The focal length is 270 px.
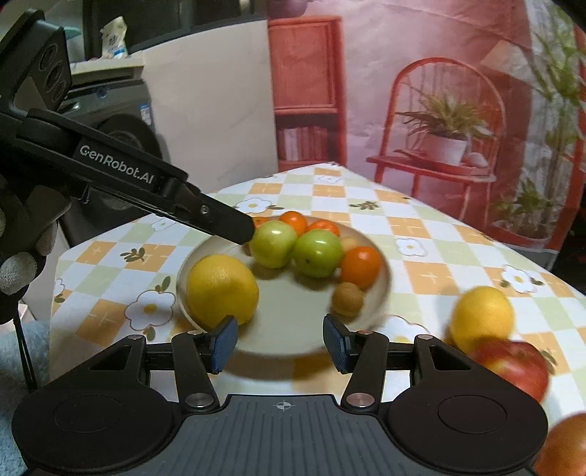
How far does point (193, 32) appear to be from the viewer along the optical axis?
34.41 inches

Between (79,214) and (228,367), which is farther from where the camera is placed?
(79,214)

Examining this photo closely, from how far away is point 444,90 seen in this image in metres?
0.57

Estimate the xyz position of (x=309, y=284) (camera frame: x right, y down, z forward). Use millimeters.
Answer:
(27, 27, 256)

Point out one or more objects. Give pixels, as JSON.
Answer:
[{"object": "red apple", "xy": [513, 368]}]

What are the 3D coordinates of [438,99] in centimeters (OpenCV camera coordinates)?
(45.2, -44.7, 59.1)

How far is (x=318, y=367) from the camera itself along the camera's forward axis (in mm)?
187

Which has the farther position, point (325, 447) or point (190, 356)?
point (190, 356)

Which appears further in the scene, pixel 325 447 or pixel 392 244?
pixel 392 244

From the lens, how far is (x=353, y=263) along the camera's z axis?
0.768ft

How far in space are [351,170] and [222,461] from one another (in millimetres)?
826

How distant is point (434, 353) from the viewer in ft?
0.25

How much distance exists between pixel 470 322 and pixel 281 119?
0.73m

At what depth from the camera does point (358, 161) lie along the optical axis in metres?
0.76

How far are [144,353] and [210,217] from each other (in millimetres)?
82

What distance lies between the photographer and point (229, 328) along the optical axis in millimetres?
116

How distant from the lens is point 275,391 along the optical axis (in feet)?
0.57

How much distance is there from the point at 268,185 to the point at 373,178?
0.45 metres
